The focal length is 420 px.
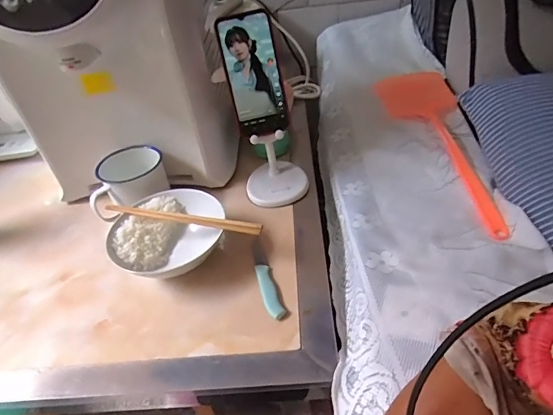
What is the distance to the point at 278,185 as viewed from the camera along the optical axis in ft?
2.158

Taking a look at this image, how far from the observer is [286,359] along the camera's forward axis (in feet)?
1.456

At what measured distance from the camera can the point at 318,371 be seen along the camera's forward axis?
43.4cm

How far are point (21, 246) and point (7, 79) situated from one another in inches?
9.91

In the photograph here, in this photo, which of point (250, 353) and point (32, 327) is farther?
point (32, 327)

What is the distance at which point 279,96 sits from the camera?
0.584 meters

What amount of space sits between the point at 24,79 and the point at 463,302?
611 mm

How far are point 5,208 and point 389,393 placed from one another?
0.681 m

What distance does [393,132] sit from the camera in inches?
28.91

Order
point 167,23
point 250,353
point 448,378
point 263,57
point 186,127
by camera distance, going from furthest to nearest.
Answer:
point 186,127
point 263,57
point 167,23
point 250,353
point 448,378

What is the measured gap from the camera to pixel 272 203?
642 millimetres

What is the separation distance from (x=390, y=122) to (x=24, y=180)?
68.5 centimetres

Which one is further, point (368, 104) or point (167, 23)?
point (368, 104)

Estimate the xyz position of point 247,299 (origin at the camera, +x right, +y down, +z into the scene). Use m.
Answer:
(-0.035, 0.113, 0.513)

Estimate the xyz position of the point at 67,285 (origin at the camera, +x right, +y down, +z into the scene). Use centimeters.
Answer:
(-28.3, 10.7, 56.4)

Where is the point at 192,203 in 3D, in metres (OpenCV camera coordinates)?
(-0.120, -0.005, 0.597)

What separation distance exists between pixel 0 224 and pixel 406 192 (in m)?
0.655

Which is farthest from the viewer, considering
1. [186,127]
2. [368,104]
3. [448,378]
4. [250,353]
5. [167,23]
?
[368,104]

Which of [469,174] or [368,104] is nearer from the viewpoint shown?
[469,174]

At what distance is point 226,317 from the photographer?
0.498 m

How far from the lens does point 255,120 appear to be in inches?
23.44

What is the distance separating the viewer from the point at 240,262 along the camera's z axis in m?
0.558

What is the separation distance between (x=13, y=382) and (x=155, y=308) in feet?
0.557
